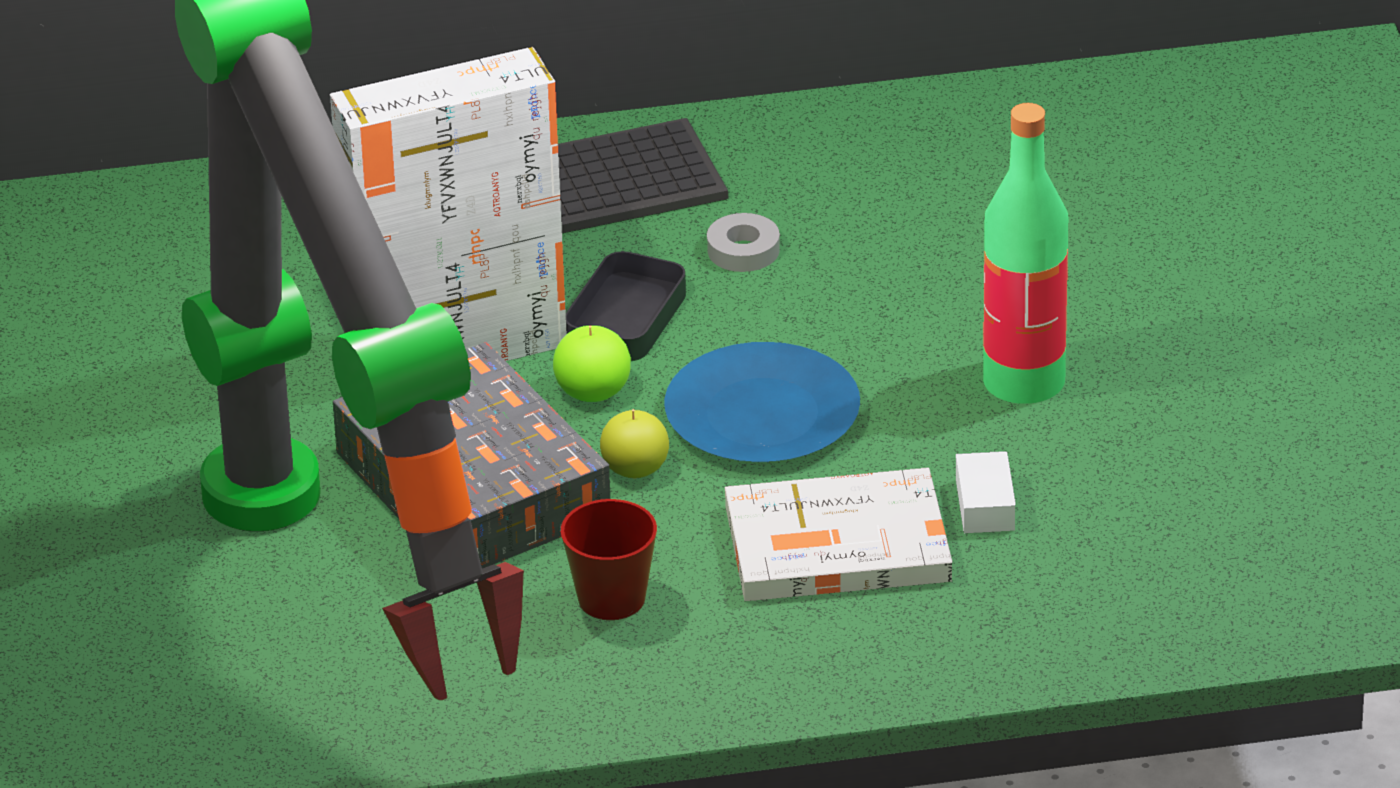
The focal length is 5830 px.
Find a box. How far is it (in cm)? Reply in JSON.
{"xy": [837, 534], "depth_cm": 520.7}
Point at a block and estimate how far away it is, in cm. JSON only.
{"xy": [985, 492], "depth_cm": 524.1}
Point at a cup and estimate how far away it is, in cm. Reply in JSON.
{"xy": [610, 556], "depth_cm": 518.9}
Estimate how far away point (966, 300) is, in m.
5.518
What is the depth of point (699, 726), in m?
5.041
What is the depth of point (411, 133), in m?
5.266
